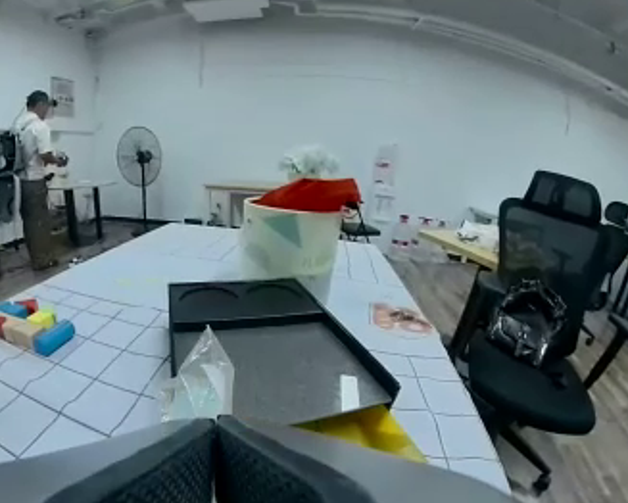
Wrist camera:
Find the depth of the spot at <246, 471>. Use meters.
0.078 meters
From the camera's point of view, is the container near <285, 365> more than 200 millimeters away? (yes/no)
yes
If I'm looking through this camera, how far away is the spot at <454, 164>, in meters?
3.614 meters
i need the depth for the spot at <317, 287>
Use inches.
20.3 inches
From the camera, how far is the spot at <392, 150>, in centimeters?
361.1 centimeters
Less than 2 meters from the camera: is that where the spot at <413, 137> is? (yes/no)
no
